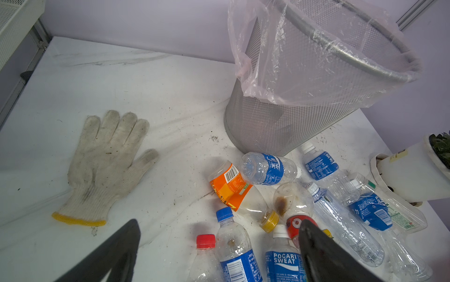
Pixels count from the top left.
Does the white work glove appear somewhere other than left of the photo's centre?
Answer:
no
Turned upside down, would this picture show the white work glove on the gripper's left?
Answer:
no
